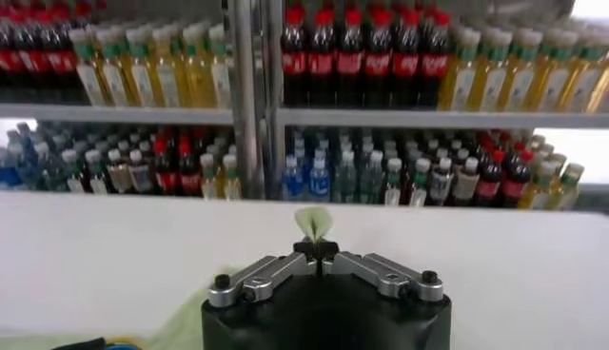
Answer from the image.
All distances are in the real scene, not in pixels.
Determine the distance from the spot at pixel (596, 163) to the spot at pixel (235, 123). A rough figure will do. approx. 1.63 m
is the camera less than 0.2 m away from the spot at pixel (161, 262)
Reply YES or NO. NO
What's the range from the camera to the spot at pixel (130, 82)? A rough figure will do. approx. 0.85 m
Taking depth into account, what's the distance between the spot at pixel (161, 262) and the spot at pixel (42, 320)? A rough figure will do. approx. 0.09 m
